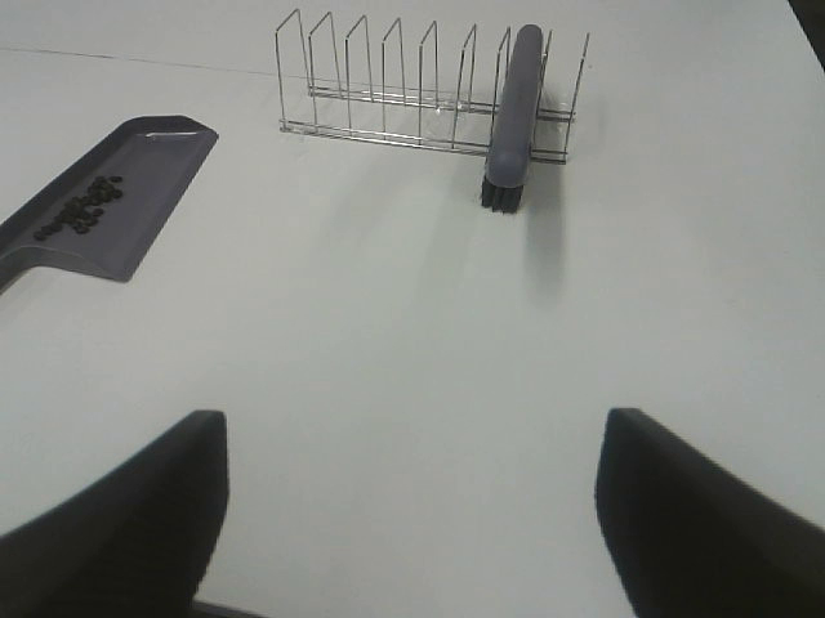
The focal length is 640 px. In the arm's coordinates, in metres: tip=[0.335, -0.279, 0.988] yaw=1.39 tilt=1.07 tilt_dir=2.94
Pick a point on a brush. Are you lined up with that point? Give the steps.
Brush: at (514, 108)
Going straight down, the gripper lands: below the picture
Gap right in the picture ~ 0.093 m
Gap up in the picture ~ 0.375 m
Picture right, in the arm's axes = (cos(yaw), sin(yaw)) = (cos(1.39), sin(1.39)) = (0.180, 0.984)
Picture up, in the arm's axes = (-sin(yaw), cos(yaw)) = (-0.984, 0.180)
Move = gap right * picture right + gap up * picture up = 0.093 * (0.180, 0.984) + 0.375 * (-0.984, 0.180) = (-0.352, 0.159) m
Target = tip + move = (0.335, -0.279) + (-0.352, 0.159) = (-0.017, -0.120) m
Distance to move = sqrt((-0.352)**2 + 0.159**2) = 0.386 m
Lined up (within 0.02 m)? 0.386 >= 0.02, so no
